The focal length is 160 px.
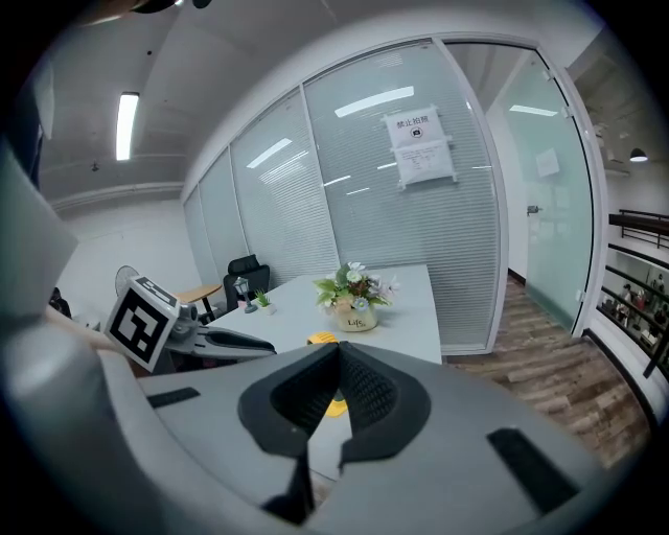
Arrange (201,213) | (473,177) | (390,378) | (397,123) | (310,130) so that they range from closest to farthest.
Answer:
(390,378) < (473,177) < (397,123) < (310,130) < (201,213)

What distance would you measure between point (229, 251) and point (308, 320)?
6.255 feet

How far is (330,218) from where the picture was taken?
43.28 inches

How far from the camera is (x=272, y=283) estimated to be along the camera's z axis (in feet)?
5.189

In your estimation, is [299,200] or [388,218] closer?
[388,218]

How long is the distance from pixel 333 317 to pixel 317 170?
1.007 m

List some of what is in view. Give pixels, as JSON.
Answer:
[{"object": "fan", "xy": [125, 279]}]

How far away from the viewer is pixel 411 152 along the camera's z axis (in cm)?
76.1

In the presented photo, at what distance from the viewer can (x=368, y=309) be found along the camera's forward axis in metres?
0.430

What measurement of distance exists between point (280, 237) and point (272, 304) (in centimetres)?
82.7

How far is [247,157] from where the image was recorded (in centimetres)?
132.7

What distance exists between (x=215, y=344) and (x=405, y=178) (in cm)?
106.0

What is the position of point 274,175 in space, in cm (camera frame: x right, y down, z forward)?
(-56.5, -79.9, 122.5)

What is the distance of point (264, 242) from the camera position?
1479mm

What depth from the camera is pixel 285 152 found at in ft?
3.668

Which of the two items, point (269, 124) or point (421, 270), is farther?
point (269, 124)

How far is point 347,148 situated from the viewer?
3.009 ft

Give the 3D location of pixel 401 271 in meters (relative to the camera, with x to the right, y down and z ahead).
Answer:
(0.364, 0.032, 0.871)
